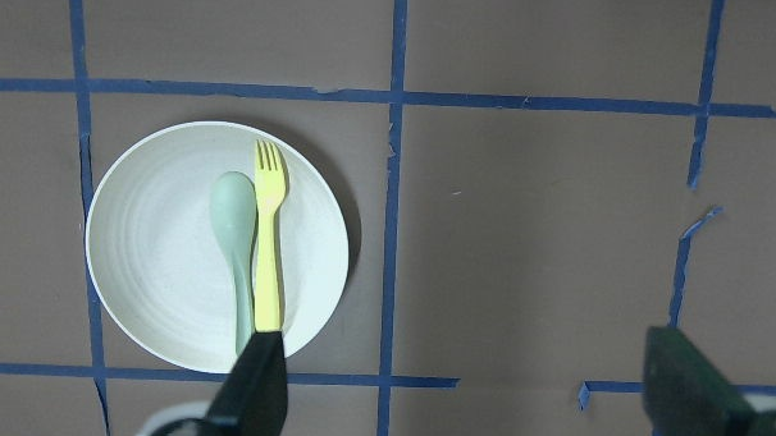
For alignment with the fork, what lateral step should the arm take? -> Left 132 mm
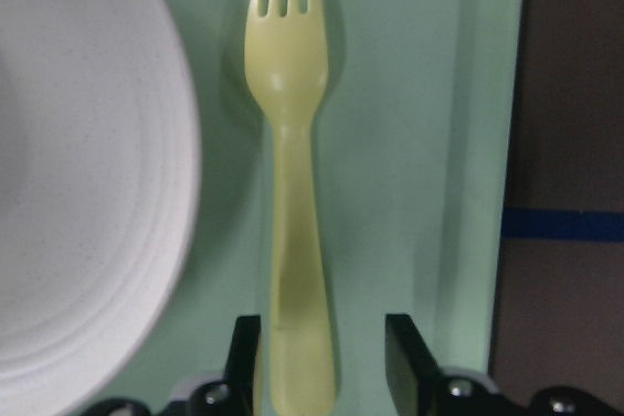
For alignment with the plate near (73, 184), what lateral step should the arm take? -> Left 84 mm
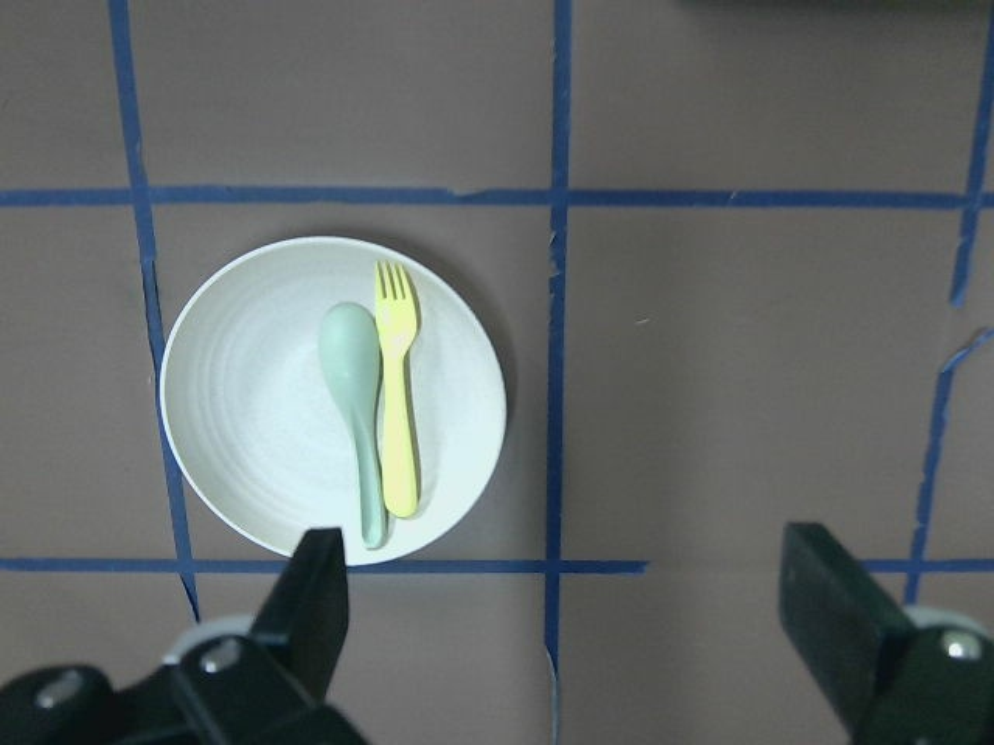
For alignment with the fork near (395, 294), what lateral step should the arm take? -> Left 84 mm
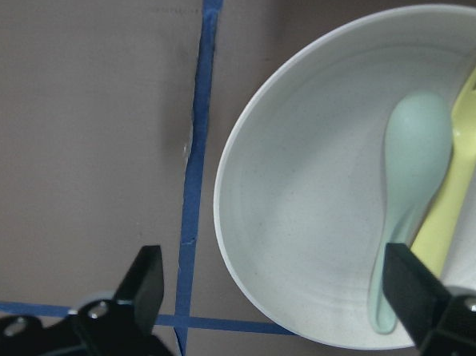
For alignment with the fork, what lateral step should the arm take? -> Right 107 mm
